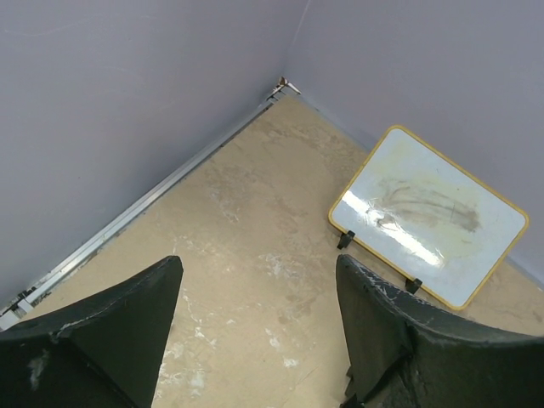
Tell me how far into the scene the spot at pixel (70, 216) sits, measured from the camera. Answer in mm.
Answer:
436 mm
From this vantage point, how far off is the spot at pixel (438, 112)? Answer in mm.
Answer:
619 mm
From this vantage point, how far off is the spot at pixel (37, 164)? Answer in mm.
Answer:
336 mm
